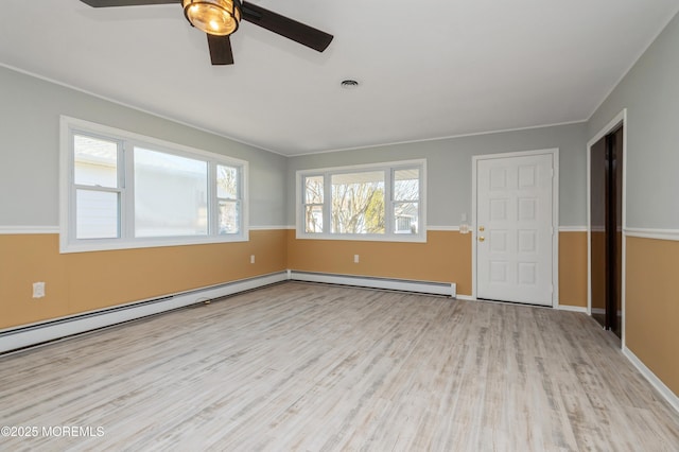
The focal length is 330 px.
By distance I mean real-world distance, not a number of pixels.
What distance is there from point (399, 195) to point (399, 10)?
3580mm

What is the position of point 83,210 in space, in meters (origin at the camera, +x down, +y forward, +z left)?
(-0.16, 3.37, 2.64)

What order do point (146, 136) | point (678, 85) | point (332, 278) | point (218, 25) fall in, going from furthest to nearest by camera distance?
point (332, 278)
point (146, 136)
point (678, 85)
point (218, 25)

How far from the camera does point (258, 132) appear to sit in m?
4.75

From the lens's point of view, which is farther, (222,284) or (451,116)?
(222,284)

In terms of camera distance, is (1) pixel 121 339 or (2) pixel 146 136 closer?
(1) pixel 121 339

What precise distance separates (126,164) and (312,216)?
3211 millimetres

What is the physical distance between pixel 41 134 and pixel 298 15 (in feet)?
8.86

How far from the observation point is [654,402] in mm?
2064

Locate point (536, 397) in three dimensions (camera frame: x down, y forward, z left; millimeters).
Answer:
(1116, 2129, -1282)

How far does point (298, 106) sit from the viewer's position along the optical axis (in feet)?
12.2

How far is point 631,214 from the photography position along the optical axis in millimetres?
2682

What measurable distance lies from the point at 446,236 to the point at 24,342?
4959 millimetres

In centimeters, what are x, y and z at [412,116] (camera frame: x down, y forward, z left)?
(-135, 401, -89)

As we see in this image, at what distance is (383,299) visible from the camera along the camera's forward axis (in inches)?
189

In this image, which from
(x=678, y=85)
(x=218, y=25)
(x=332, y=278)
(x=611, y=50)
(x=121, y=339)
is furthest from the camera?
(x=332, y=278)

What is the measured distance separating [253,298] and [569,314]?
4.20m

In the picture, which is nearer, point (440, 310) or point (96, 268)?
point (96, 268)

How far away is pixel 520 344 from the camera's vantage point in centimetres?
306

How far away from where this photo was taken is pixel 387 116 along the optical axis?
402cm

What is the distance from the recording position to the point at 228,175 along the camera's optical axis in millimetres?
5145

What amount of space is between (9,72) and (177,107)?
1.36 m

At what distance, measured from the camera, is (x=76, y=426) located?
182 centimetres
